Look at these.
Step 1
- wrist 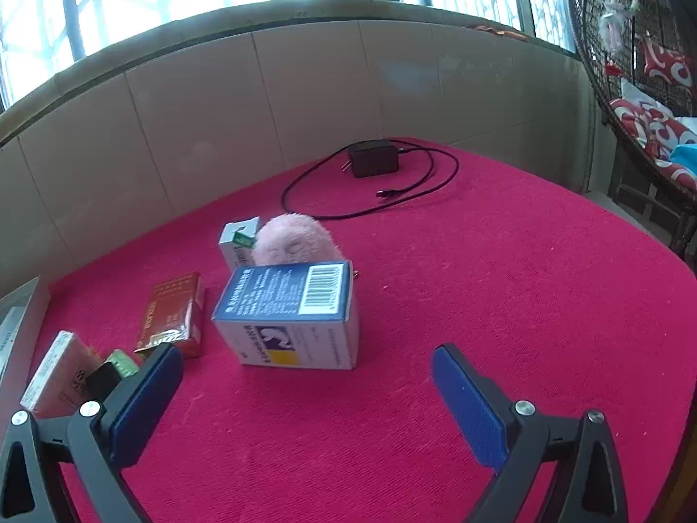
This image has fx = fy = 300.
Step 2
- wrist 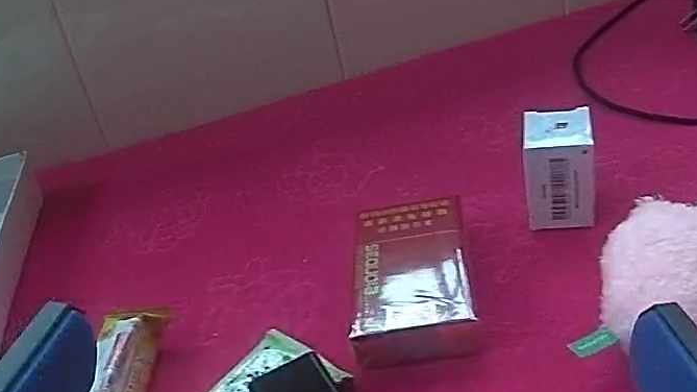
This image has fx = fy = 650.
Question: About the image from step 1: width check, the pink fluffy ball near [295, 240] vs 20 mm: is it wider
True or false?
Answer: True

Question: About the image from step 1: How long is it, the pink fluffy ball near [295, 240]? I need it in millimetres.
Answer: 54 mm end to end.

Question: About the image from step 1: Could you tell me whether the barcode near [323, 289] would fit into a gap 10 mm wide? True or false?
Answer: False

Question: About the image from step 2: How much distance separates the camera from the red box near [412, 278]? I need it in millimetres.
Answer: Maybe 268 mm.

